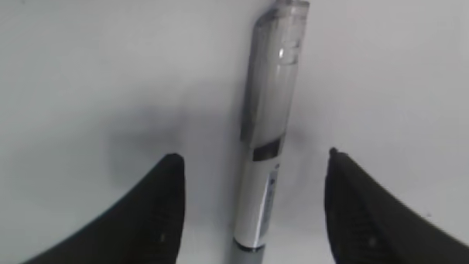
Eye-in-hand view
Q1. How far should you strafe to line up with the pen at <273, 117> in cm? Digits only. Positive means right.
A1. +0.6

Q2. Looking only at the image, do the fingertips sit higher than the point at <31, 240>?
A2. yes

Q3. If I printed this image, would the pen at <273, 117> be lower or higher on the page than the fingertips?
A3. higher

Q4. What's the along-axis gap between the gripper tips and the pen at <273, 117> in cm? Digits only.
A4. 0.6

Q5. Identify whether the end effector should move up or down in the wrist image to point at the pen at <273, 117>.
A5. up

